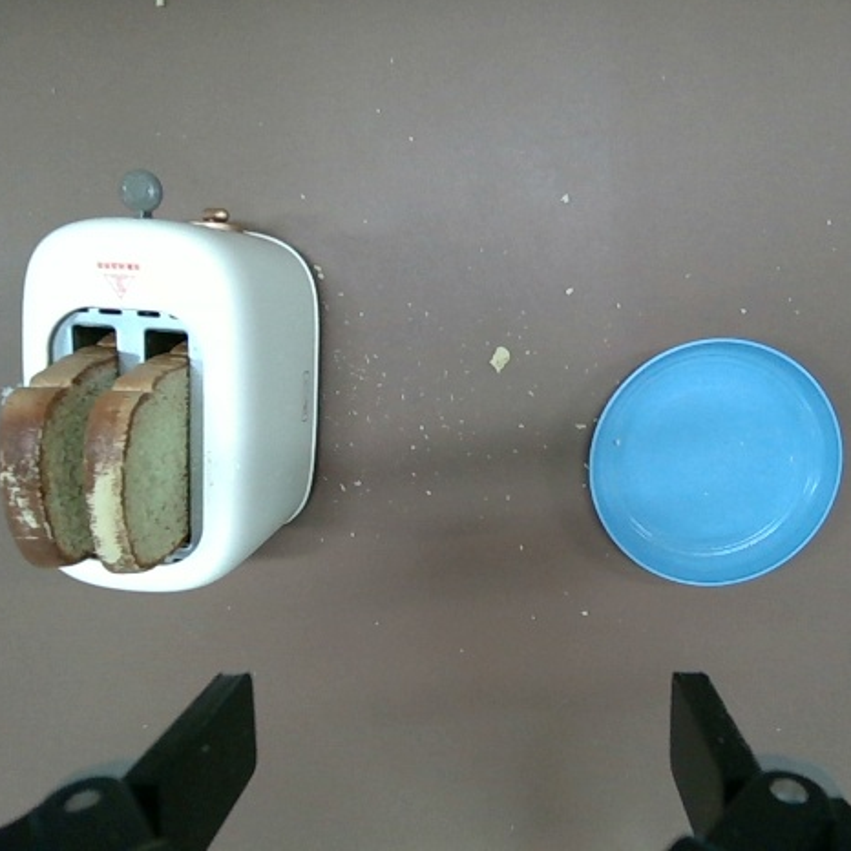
The blue plate at [716, 461] stays put; if you carried the white toaster at [258, 358] there, would you move it right or left across the image?
=> right
Is the blue plate at [716, 461] over 36cm wide? Reply YES or NO.
=> NO
